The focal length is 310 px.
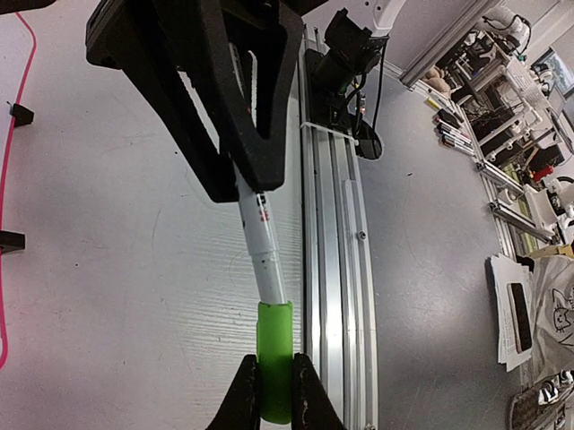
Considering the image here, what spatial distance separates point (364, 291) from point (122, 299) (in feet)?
0.890

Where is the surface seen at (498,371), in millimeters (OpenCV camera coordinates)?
(399, 295, 403)

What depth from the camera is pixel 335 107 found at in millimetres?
476

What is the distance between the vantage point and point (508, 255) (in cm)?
57.1

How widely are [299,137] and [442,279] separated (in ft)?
1.036

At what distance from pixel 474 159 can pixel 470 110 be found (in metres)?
2.098

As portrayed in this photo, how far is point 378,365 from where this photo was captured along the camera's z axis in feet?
1.045

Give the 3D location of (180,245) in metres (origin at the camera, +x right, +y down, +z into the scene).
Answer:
(-0.101, 0.036, 0.300)

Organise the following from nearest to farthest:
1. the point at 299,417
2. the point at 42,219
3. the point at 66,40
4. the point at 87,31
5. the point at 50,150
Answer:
the point at 299,417 → the point at 87,31 → the point at 42,219 → the point at 50,150 → the point at 66,40

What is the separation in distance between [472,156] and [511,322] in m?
0.431

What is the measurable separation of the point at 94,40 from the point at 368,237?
1.225 ft

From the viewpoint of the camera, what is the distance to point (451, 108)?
2.483 feet

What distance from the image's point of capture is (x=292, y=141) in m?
0.431

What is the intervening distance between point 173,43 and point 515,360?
697 millimetres

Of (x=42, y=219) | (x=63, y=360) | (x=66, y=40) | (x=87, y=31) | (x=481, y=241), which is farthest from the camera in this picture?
(x=481, y=241)

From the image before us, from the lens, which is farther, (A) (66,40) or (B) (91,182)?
(A) (66,40)

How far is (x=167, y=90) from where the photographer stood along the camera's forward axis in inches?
3.44

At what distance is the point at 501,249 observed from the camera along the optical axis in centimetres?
56.6

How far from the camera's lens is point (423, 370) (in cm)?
34.1

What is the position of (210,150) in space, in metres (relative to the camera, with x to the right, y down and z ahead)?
(-0.022, -0.019, 0.095)

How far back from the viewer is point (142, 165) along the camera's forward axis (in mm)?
318

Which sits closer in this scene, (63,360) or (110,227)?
(63,360)

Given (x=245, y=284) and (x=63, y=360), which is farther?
(x=245, y=284)
